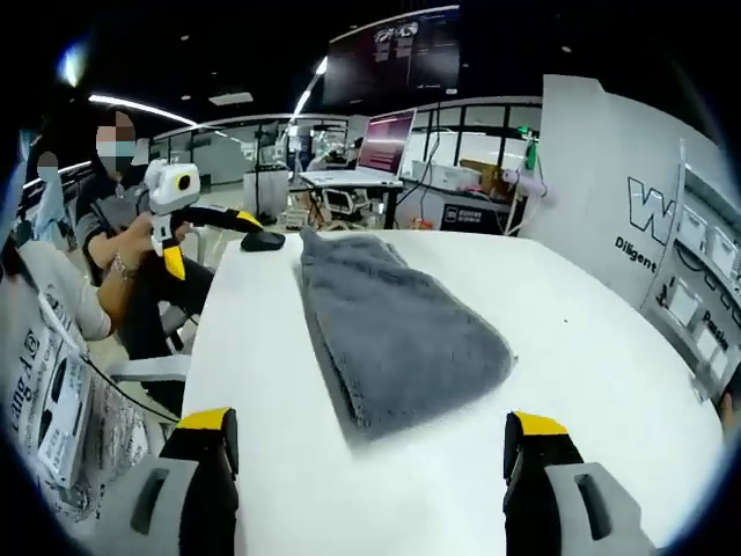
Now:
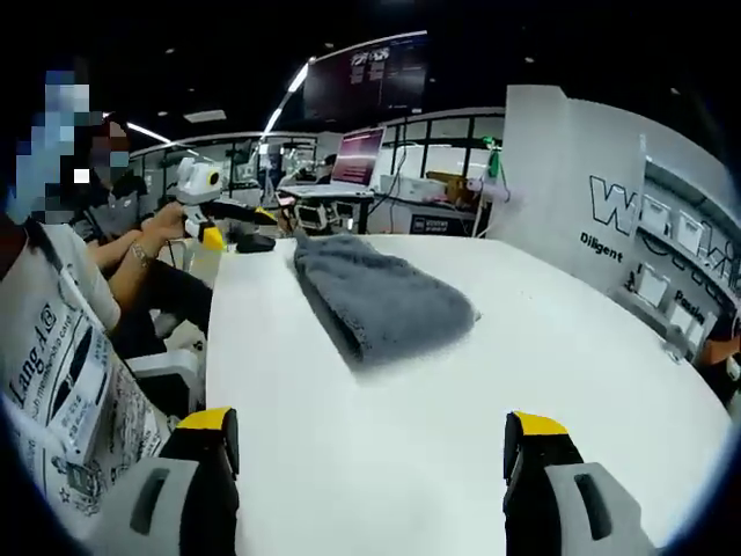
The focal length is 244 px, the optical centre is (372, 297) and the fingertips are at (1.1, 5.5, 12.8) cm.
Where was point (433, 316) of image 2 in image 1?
[457, 369]
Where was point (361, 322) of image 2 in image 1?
[362, 385]
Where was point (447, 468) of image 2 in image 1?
out of view
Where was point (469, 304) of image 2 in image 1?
[506, 352]
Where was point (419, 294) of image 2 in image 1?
[443, 333]
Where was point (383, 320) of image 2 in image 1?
[393, 377]
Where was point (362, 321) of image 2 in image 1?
[364, 383]
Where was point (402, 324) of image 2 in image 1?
[416, 386]
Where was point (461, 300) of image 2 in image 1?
[497, 347]
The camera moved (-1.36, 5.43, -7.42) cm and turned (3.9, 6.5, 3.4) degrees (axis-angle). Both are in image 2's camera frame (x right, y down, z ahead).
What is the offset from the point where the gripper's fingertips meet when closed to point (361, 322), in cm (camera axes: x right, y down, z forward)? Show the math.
In image 1: (362, 385)
Lens distortion: small
With the camera's turn undone = (362, 385) rotated by (-3.9, -6.5, -3.4) degrees = (339, 407)
Parallax in y = 407 - 322 = 85 px
Pixels from centre = 407 - 297 = 110 px
Depth = (focal length * move down - pixels from centre * move ahead) / parallax = (244 * 5.43 - 110 * (-7.42)) / 85 = (1324.92 - (-816.2)) / 85 = 2141.12 / 85 = 25.2 cm
Right of the camera = (x - centre x) * depth / focal length = (361 - 372) * 25.2 / 244 = -1.1 cm
Down from the camera = (y - centre y) * depth / focal length = (322 - 297) * 25.2 / 244 = 2.6 cm
From the fingertips = (right, down, depth) - fingertips = (-1.1, 2.6, 25.2) - (1.1, 5.5, 12.8) = (-2.2, -2.9, 12.4) cm
Between the fingers? no
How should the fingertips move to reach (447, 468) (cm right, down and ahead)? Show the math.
In image 1: out of view, so can't triangulate
Depth by eye ~ 14.4 cm
Right of the camera ~ 5.6 cm
Down from the camera ~ 12.9 cm
From the fingertips = (right, down, depth) - fingertips = (5.6, 12.9, 14.4) - (1.1, 5.5, 12.8) = (4.5, 7.4, 1.6) cm
Between the fingers? no
